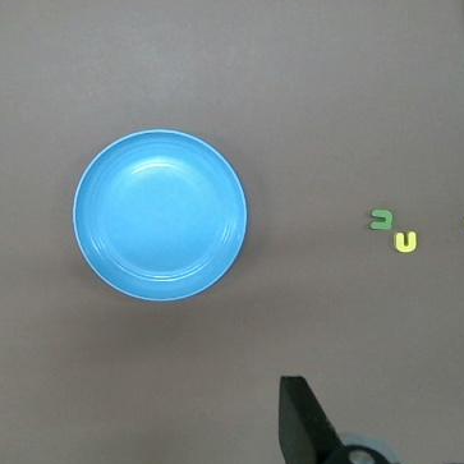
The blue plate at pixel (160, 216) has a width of 198 mm.
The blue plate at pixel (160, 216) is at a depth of 583 mm.
